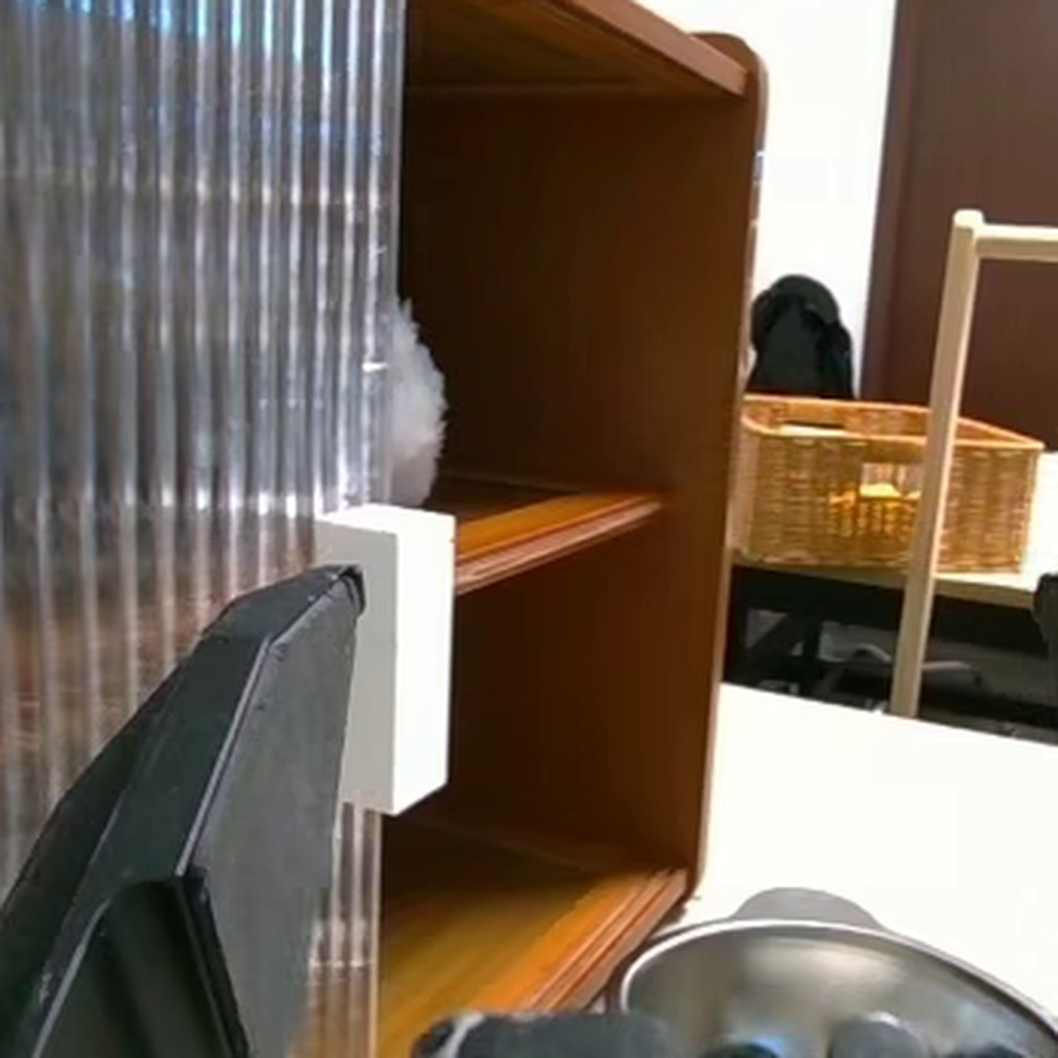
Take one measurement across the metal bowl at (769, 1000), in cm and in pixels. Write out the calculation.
Real size ≈ 12.5 cm
Edges: (614, 1000), (1022, 1000)
Size in pixels = 1022 - 614 = 408 px
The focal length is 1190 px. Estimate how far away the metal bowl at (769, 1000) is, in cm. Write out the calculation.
Depth = focal length × real size / size in pixels = 1190 × 12.5 / 408 = 36.5 cm
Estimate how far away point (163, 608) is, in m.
0.23
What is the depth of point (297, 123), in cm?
24.2
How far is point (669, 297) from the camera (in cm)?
46.8
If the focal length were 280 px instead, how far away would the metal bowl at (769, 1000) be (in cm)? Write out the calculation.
Depth = focal length × real size / size in pixels = 280 × 12.5 / 408 = 8.6 cm
